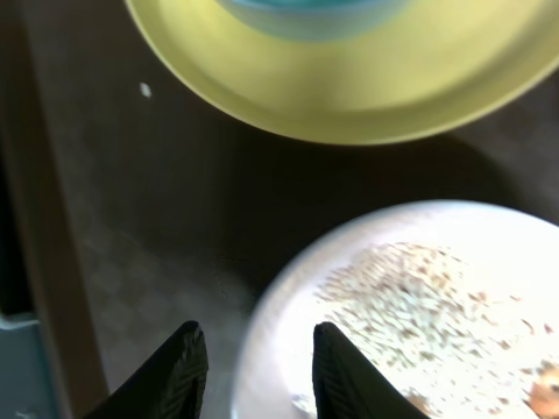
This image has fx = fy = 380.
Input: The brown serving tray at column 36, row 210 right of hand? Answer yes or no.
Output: no
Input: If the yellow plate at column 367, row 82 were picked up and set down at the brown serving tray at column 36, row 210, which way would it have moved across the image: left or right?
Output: left
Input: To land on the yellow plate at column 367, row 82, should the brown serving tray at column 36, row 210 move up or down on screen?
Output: up
